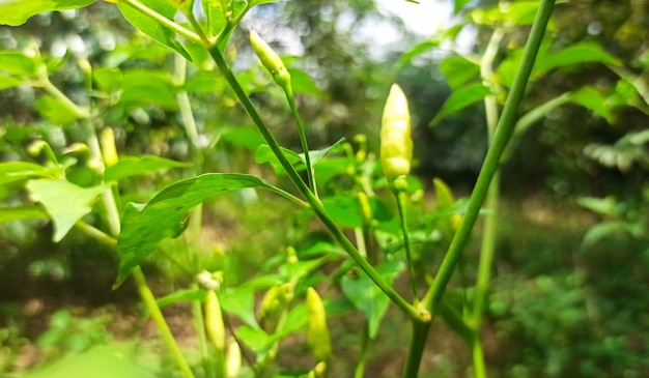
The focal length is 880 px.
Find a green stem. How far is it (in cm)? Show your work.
Location: (308, 192)
Edge pixels: (208, 51), (414, 318)
Size in pixels = sqrt((414 - 208)^2 + (318 - 51)^2) = 337 px
Actual size ≈ 9.3 cm
Distance from the camera = focal length * actual size / size in pixels = 880 * 9.3 / 337 = 24.3 cm
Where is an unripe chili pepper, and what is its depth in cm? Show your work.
Location: (396, 135)
Edge pixels: (394, 178), (396, 84)
Size in pixels = sqrt((396 - 394)^2 + (178 - 84)^2) = 94 px
Actual size ≈ 2.9 cm
Distance from the camera = focal length * actual size / size in pixels = 880 * 2.9 / 94 = 27.1 cm
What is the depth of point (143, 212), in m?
0.241
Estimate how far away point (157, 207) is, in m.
0.241
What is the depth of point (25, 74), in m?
0.344
